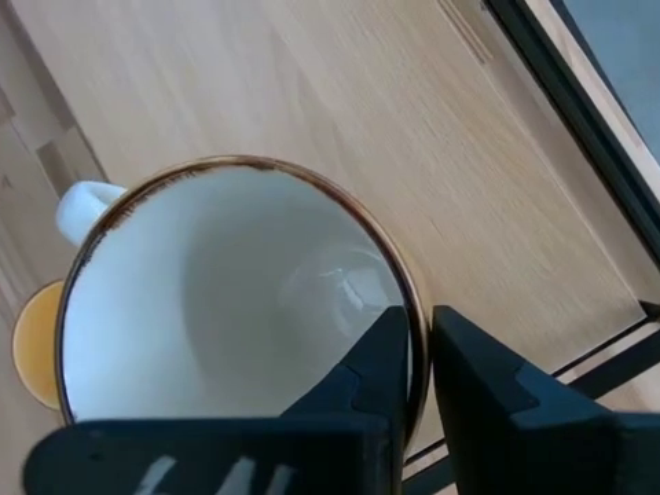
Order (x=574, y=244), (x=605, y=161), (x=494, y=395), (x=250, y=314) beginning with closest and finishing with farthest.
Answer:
(x=494, y=395) < (x=250, y=314) < (x=574, y=244) < (x=605, y=161)

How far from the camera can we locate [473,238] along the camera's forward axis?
0.209m

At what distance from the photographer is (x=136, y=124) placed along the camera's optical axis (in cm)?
25.1

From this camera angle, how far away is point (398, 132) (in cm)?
22.1

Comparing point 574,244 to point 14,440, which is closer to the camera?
point 574,244

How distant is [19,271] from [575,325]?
45.8cm

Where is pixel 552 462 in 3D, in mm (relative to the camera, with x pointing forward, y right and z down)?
(45, 24, 23)

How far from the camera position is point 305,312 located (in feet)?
0.484

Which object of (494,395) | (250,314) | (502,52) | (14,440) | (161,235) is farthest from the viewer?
(14,440)

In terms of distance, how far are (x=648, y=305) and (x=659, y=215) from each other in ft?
0.557

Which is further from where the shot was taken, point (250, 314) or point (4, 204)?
point (4, 204)

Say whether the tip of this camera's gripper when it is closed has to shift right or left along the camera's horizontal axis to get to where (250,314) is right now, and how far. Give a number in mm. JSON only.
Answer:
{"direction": "left", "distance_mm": 48}

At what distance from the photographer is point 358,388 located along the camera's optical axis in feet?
0.216

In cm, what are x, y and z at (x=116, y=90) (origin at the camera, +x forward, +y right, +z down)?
(25.4, -11.5, -8.5)

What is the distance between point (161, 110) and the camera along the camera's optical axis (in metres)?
0.248

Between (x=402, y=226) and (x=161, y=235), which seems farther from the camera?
(x=402, y=226)

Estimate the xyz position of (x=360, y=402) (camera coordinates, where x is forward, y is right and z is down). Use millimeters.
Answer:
(62, 4, 21)

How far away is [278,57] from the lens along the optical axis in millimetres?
236

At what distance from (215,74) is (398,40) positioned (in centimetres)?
9.8

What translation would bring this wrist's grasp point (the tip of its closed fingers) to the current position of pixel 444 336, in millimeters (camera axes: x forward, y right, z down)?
(-20, 0, -1)

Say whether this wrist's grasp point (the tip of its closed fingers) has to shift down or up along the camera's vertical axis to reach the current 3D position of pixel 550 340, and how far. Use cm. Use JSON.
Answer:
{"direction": "down", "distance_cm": 2.5}

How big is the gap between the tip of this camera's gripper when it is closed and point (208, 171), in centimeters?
6.3

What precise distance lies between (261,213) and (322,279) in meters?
0.031

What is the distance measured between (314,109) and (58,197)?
0.310m

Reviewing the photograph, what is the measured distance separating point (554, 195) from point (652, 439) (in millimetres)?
195

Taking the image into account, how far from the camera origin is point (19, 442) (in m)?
0.423

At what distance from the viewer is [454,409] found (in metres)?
0.081
